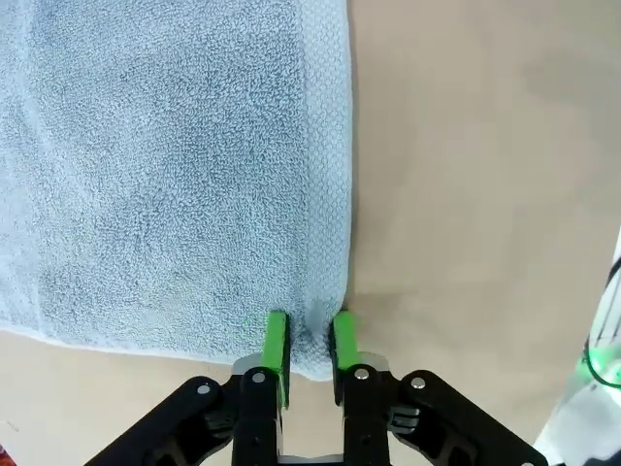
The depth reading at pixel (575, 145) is 11.9 cm.
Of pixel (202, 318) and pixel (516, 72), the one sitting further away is pixel (202, 318).
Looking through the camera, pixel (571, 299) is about 14.3 cm away.
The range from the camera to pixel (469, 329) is 15.3 cm.
